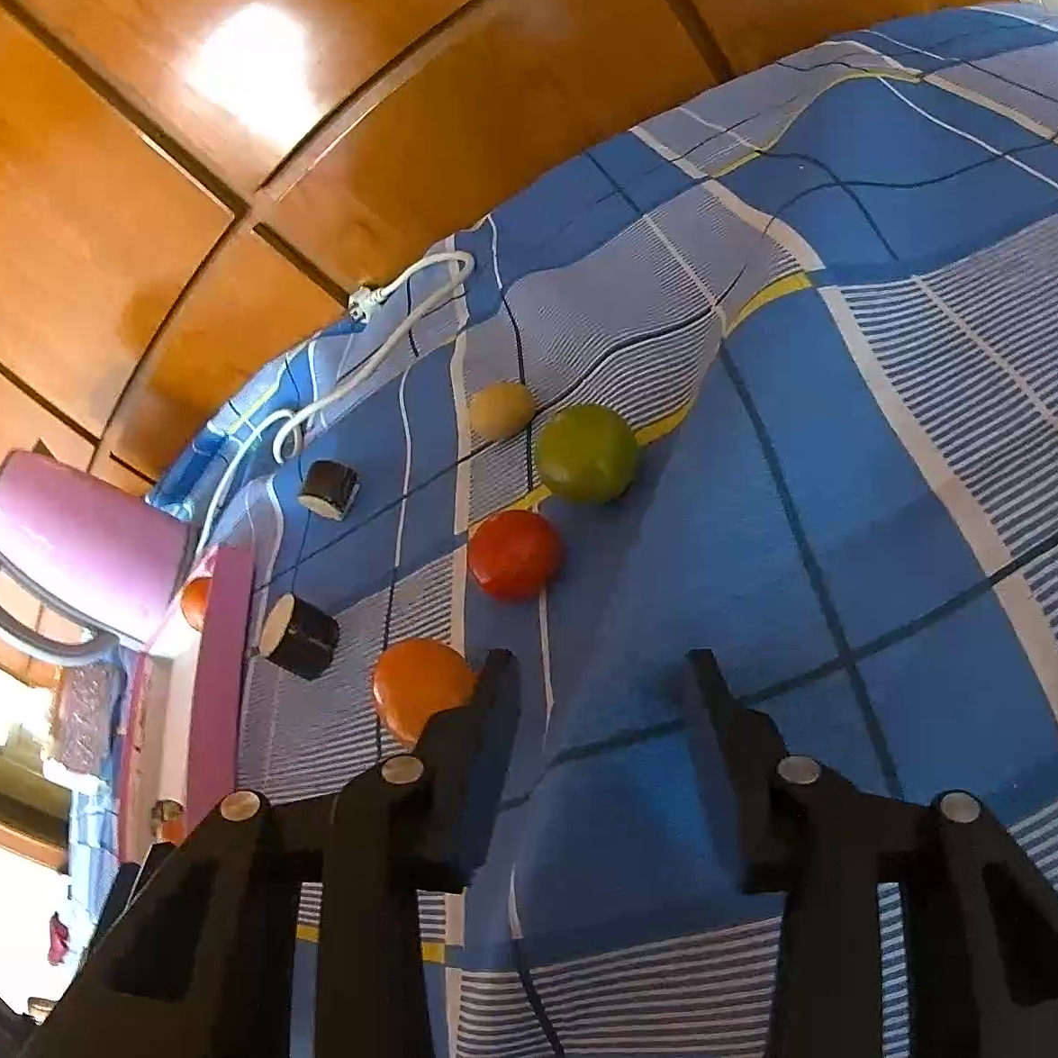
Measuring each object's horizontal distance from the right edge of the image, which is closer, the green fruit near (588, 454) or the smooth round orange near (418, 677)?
the green fruit
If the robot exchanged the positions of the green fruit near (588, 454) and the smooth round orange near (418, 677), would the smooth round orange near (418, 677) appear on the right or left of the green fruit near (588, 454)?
right
